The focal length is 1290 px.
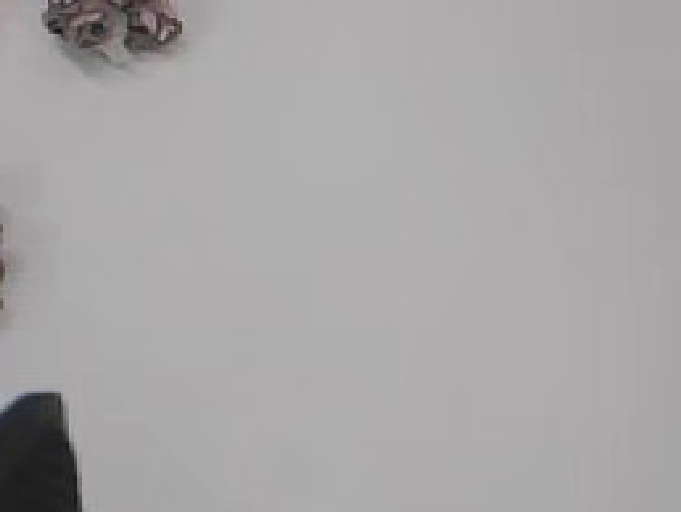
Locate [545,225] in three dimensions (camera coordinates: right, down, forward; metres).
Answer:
(0.064, -0.009, 0.400)

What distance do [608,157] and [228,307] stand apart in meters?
0.132

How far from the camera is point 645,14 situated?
448 mm

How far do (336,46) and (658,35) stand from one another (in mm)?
113

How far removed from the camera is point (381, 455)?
1.174 ft

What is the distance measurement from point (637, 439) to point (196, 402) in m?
0.123

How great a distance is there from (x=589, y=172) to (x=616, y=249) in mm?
29

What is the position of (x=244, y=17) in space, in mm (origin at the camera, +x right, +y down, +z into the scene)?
(-33, -82, 443)

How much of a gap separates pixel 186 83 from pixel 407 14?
8.1 cm

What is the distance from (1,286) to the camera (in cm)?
38.4

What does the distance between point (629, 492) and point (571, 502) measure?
1.6 centimetres

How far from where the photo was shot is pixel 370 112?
42.2 cm

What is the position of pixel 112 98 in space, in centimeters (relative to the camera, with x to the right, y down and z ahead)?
(-7.4, -5.1, 42.2)

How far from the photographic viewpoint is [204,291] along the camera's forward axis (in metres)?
0.385

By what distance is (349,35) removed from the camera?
440 millimetres

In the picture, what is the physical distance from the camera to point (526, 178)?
0.409 m

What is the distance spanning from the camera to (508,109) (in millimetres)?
424

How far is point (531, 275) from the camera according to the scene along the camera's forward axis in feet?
1.278

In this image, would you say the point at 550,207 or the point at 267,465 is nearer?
the point at 267,465
